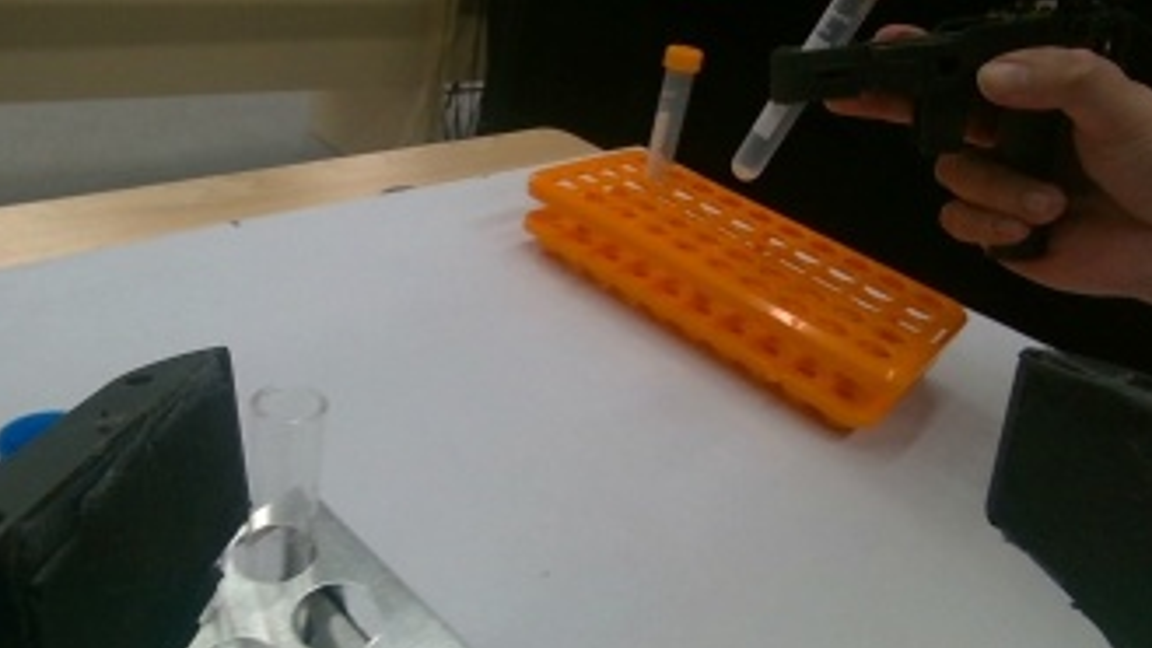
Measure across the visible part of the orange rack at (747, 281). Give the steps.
Physical span: about 23.9 cm
Opposite edges: (529, 182), (917, 376)
Span in pixels = sqrt((917 - 529)^2 + (376 - 182)^2) = 434 px
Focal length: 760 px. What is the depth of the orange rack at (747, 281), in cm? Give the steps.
Distance from the camera = focal length * physical span / span in pixels = 760 * 23.9 / 434 = 41.9 cm
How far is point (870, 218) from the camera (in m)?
1.111
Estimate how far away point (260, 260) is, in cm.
41.1
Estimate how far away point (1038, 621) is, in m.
0.306
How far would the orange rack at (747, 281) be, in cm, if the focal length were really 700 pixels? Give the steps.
Distance from the camera = focal length * physical span / span in pixels = 700 * 23.9 / 434 = 38.5 cm
